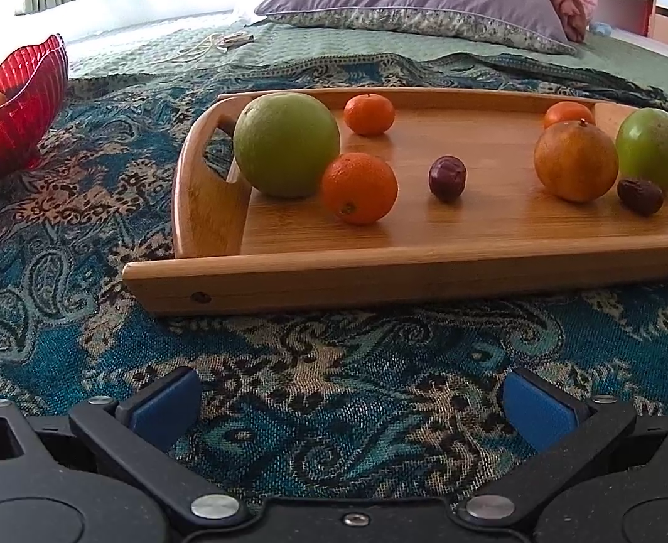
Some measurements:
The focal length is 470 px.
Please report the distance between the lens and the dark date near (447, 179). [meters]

0.240 m.

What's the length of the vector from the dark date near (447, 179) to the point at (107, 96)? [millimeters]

482 mm.

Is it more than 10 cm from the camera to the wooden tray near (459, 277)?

Yes.

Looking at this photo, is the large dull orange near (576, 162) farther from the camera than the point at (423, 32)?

No.

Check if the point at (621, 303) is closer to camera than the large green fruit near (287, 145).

Yes.

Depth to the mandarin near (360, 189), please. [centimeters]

21.3 cm.

